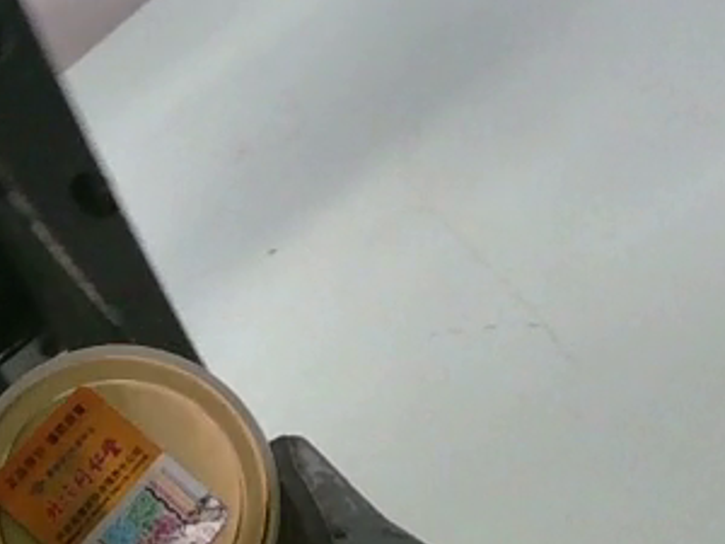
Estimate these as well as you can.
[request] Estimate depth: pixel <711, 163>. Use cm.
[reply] approx. 49.8 centimetres
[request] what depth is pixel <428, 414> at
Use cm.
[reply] approx. 49.2 centimetres
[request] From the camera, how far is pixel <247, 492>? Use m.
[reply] approx. 0.127 metres
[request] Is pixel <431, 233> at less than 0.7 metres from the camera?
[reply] yes
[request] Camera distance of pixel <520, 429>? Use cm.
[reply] approx. 47.3 centimetres
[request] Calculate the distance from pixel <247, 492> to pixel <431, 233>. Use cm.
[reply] approx. 41.6 centimetres
